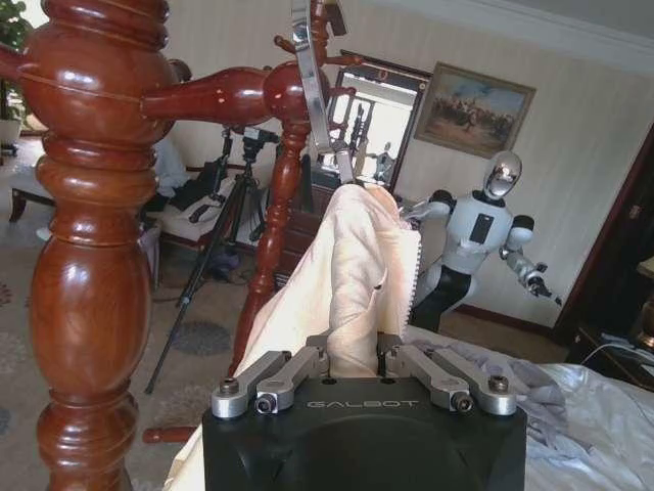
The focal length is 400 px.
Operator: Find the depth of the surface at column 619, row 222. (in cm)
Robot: 328.2
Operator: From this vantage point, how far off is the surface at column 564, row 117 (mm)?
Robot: 3208
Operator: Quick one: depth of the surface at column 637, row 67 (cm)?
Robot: 305.3
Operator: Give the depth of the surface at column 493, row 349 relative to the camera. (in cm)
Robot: 323.8
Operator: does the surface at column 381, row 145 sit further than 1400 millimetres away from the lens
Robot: Yes.
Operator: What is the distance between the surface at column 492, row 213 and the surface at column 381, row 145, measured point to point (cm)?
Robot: 166.8
